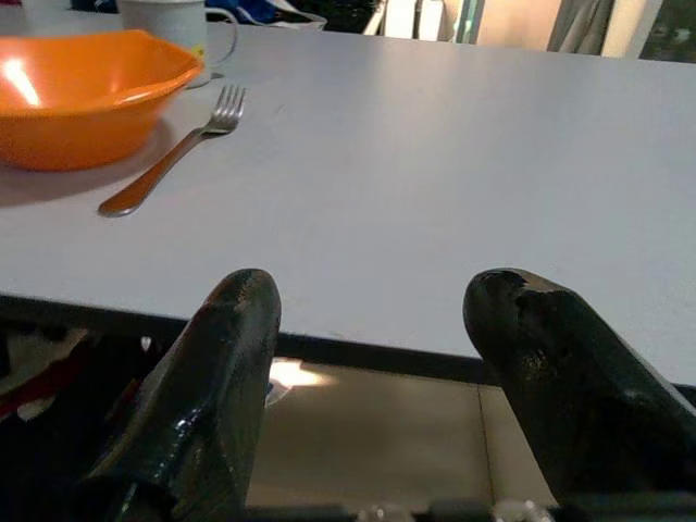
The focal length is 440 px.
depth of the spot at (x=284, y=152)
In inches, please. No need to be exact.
13 inches
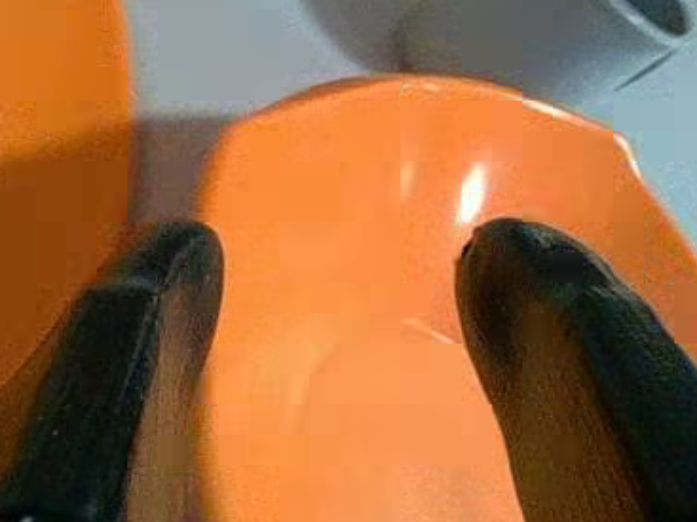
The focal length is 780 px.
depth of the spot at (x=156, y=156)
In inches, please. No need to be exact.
7 inches
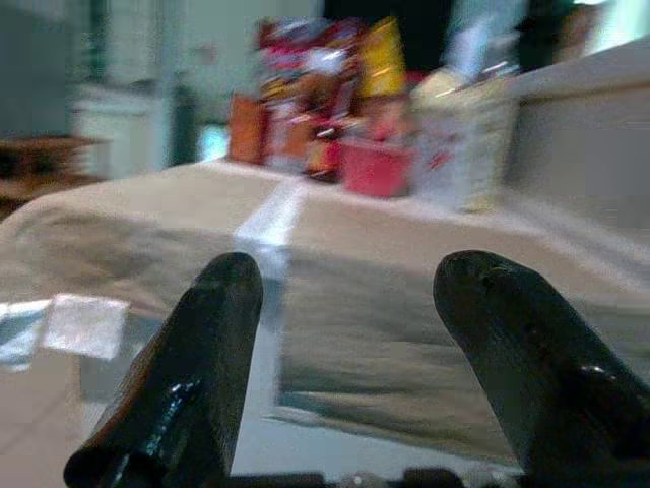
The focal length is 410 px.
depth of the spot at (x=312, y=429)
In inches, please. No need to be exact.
17 inches
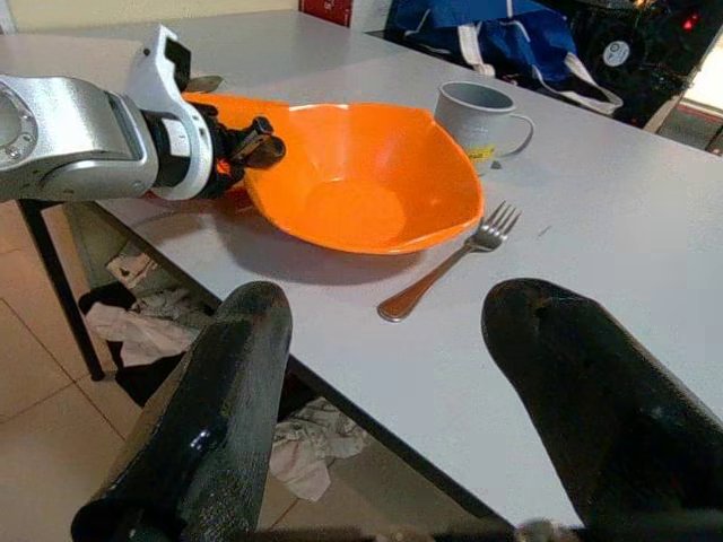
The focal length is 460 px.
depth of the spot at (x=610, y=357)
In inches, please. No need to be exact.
3 inches
